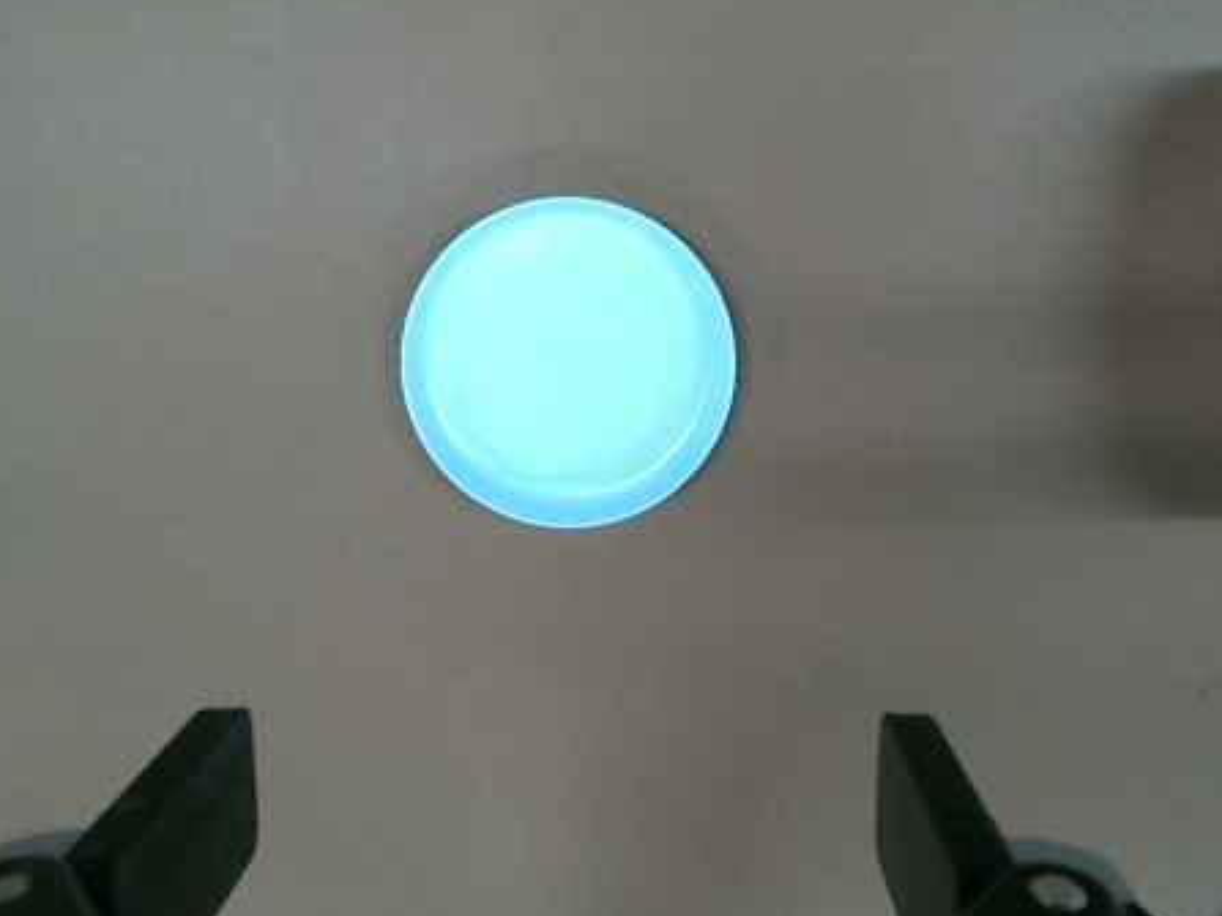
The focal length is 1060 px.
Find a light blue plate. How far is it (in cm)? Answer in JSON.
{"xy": [572, 359], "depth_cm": 60.4}
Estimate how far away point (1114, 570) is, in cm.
62.8
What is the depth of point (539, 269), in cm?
59.5
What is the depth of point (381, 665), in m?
0.636
